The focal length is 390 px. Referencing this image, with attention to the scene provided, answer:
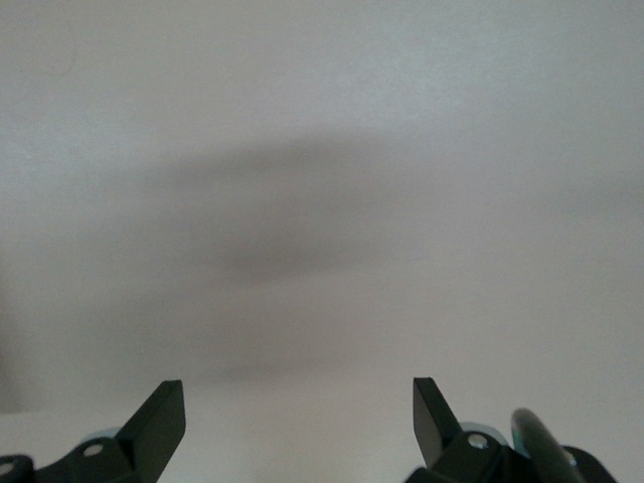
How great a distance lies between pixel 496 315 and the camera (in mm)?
446

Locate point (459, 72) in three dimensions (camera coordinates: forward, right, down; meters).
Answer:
(0.372, 0.129, -0.164)

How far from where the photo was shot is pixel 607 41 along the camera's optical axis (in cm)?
35.7

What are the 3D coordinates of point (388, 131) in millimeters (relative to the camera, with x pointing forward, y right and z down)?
(392, 65, -113)

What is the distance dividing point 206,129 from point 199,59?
6.6 centimetres

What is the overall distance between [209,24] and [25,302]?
39.6cm

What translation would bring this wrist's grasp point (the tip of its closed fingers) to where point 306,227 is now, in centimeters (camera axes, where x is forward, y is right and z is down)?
(26.3, -0.9, -7.6)

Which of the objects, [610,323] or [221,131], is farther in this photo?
[610,323]

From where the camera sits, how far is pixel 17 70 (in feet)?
1.292

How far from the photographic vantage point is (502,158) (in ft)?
1.291

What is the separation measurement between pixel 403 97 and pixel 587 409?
0.439 meters

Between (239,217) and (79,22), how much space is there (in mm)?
243

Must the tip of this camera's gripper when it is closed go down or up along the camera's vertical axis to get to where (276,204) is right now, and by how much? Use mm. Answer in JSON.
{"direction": "up", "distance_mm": 101}

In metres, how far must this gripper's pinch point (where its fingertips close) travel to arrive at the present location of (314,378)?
0.340

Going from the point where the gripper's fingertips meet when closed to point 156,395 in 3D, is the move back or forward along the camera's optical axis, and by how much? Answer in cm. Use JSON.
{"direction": "back", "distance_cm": 2.9}

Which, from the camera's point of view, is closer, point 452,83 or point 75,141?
point 452,83

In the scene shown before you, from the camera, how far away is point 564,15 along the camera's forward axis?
352mm

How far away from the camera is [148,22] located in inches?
14.70

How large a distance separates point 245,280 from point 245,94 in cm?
20.2

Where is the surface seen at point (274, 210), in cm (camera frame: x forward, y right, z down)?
(42.3, -5.5, -3.5)

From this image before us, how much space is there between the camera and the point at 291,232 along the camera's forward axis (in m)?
0.430

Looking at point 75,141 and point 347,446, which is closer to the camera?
point 75,141

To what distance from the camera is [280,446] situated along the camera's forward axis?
0.519 m

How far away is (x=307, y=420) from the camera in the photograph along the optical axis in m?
0.505

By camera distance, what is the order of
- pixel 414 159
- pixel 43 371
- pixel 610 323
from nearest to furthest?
pixel 414 159 < pixel 610 323 < pixel 43 371

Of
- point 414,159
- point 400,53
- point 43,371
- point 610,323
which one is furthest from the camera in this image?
point 43,371

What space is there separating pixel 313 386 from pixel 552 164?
1.218 feet
